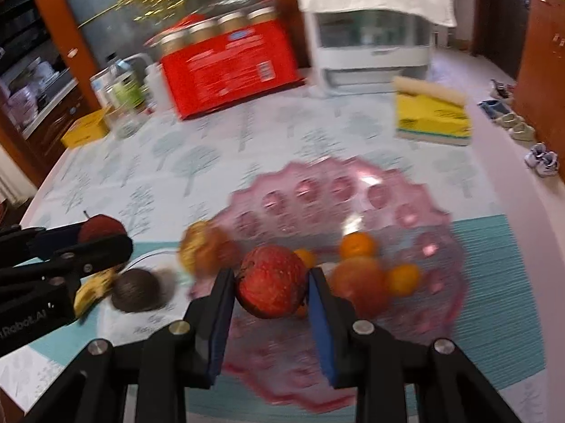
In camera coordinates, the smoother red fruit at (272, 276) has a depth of 0.108 metres.
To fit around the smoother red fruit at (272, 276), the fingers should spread 0.029 metres.
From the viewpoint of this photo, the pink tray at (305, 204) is 0.340 metres away.
